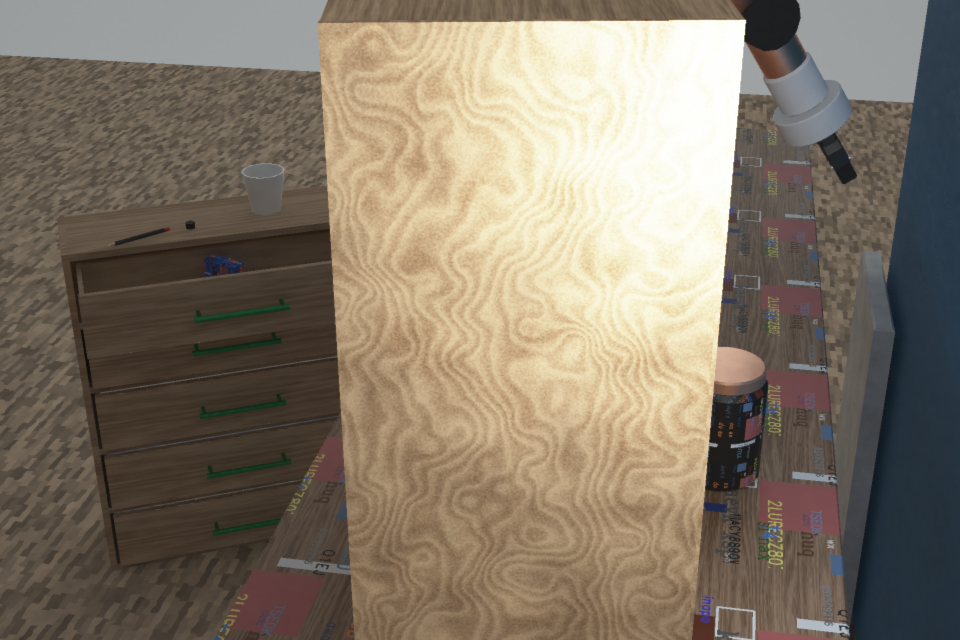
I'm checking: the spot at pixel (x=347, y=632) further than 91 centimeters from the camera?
yep
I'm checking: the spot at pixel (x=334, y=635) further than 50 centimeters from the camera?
yep
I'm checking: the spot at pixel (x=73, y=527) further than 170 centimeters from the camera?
yep
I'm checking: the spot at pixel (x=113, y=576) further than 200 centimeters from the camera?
yep
